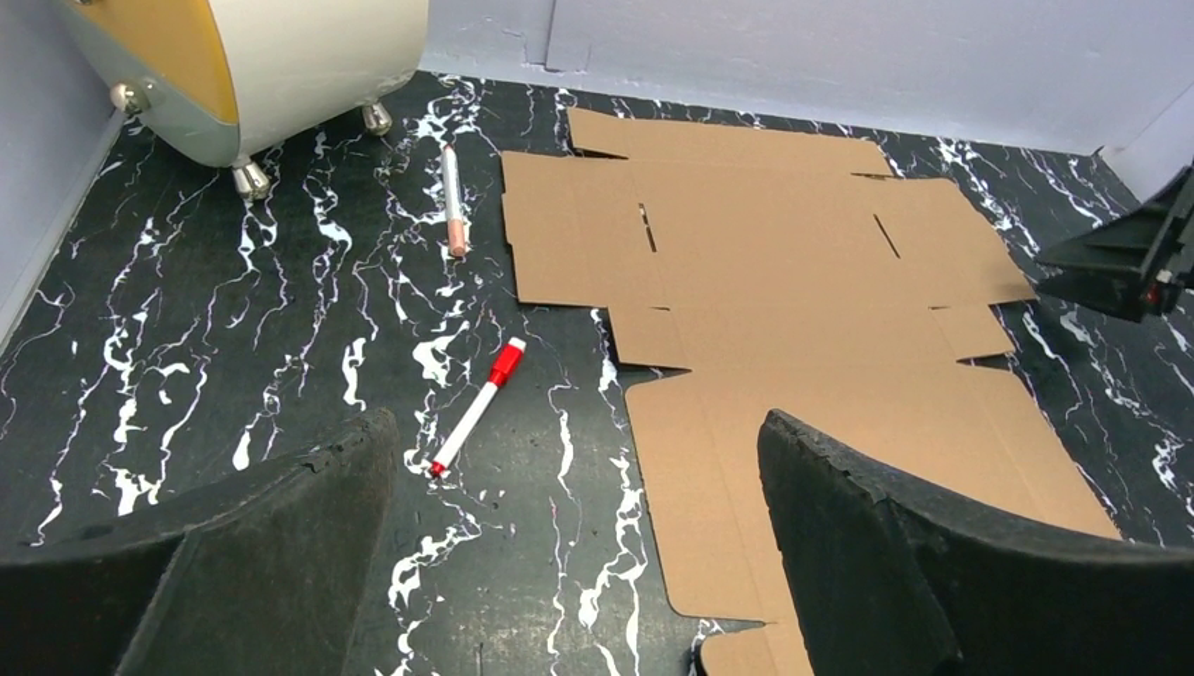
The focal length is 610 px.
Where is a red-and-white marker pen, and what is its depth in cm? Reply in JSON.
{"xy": [511, 352], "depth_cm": 42.7}
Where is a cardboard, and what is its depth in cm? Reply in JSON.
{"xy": [797, 275], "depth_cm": 54.8}
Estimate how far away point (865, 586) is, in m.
0.09
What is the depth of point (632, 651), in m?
0.34
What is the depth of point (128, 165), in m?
0.47
